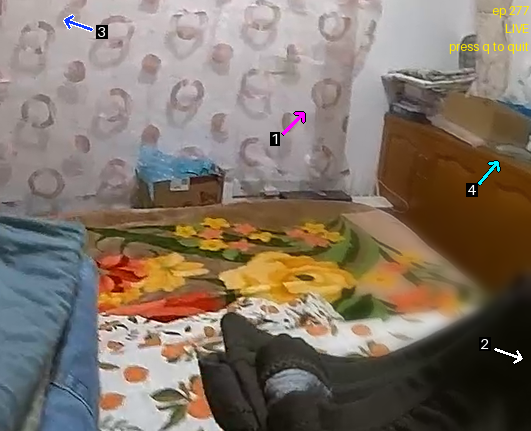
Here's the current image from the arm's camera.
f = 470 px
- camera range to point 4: 1.61 m
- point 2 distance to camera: 0.16 m
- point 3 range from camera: 1.71 m
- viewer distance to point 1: 2.14 m
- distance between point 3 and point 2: 2.00 m
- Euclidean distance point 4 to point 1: 0.89 m
